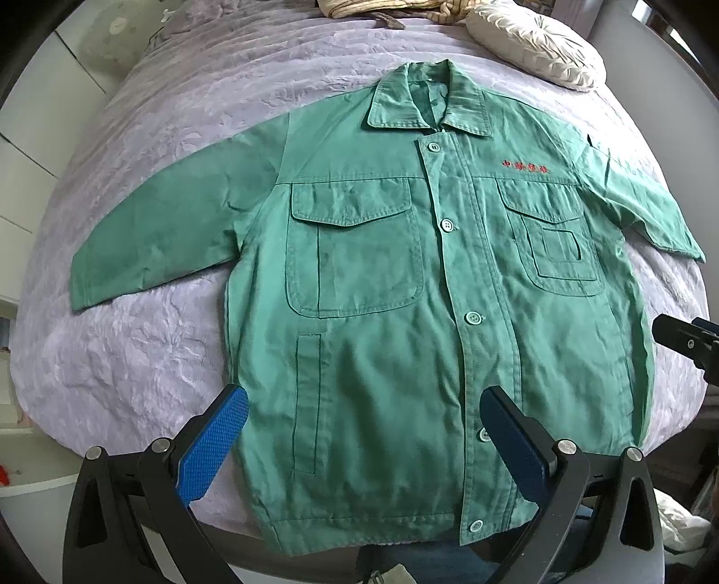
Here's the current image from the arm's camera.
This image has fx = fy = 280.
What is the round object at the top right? A white pleated cushion
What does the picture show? A green button-up work jacket is spread out on a bed, with gripper jaws visible at the edges of the view.
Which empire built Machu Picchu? The Inca Empire built Machu Picchu.
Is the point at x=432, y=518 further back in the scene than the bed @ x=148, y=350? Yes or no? No
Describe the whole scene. A green jacket with chest pockets and small red lettering lies flat on a bed with a pale, plush cover. A round white cushion rests at the far end beside a beige patterned item. Black gripper parts with blue pads reach in from the bottom.
